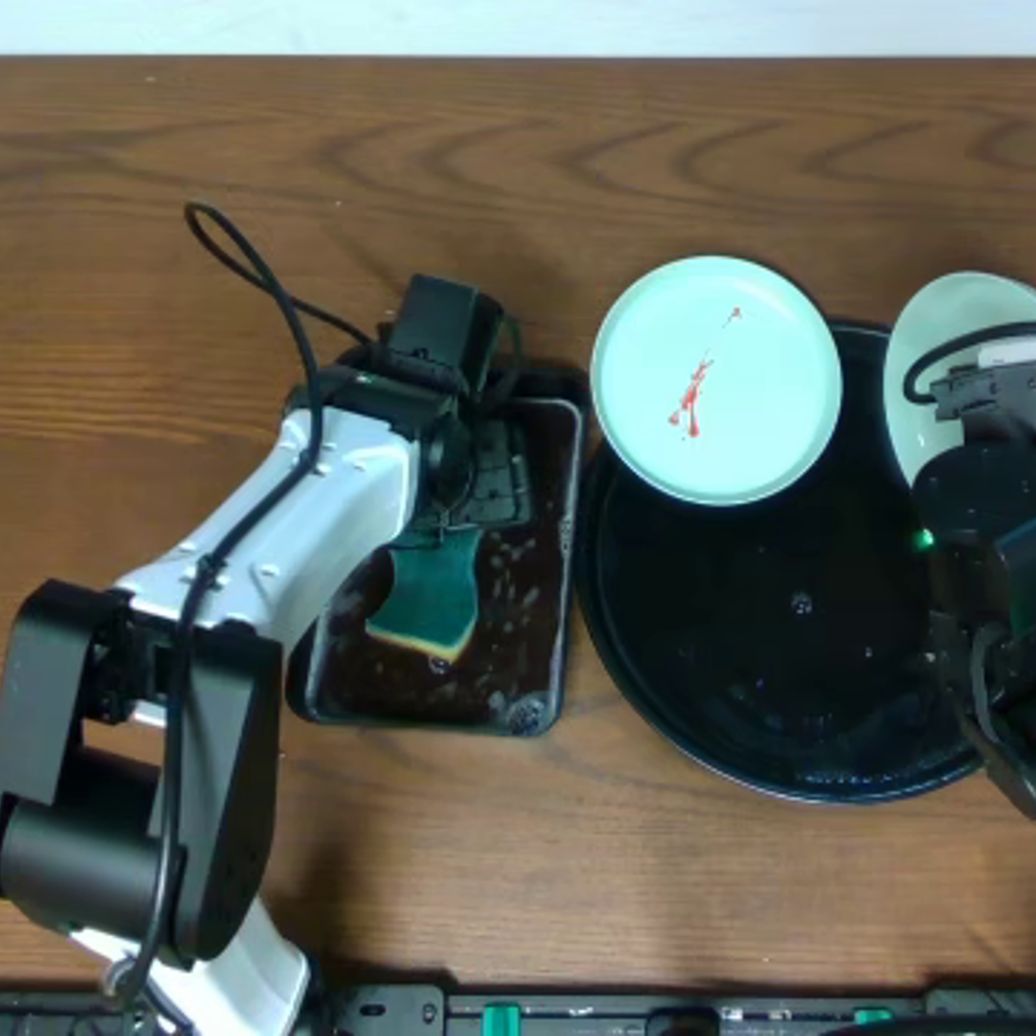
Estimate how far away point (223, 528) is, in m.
0.533
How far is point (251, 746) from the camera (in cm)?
46.7
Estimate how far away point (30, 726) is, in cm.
46.5
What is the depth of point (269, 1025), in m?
0.658
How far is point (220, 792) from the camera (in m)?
0.456
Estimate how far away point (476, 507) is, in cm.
82.5
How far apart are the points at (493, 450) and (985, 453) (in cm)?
34.3
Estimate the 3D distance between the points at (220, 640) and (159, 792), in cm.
5.7
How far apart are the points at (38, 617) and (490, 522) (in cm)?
38.4
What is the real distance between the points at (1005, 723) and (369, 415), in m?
0.324
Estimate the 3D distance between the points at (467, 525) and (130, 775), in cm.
36.2
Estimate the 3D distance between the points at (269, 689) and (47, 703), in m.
0.077
